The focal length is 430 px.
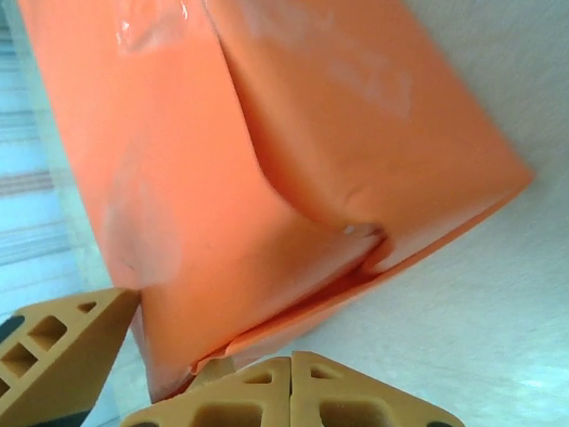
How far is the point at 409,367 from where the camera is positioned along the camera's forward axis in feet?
0.52

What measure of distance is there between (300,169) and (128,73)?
0.244 feet

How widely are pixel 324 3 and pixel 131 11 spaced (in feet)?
0.17

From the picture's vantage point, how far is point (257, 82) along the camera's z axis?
3.17 inches

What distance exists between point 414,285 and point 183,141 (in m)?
0.09

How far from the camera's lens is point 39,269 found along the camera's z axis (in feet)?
2.20

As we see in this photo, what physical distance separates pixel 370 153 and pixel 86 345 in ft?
0.42

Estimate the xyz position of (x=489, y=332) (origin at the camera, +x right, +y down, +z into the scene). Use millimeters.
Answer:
(63, 37, 130)

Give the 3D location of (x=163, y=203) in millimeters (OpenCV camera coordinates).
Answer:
(-35, -3, 123)

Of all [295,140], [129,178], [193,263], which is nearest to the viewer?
[295,140]

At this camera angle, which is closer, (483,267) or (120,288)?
(483,267)

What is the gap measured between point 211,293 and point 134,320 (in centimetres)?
8.2

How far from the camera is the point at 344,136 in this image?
0.08 meters

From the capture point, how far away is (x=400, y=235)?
83 millimetres

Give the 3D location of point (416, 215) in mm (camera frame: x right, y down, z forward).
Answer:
(26, 0, 84)

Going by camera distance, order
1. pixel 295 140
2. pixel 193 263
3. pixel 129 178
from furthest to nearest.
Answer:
1. pixel 129 178
2. pixel 193 263
3. pixel 295 140

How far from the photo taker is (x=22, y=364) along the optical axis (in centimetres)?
14.7

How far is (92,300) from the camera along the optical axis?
157mm

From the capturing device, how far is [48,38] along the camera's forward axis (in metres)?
0.18

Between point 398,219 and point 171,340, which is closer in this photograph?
point 398,219

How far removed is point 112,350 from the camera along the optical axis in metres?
0.17

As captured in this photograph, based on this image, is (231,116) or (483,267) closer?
(231,116)

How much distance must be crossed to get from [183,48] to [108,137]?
0.07 m
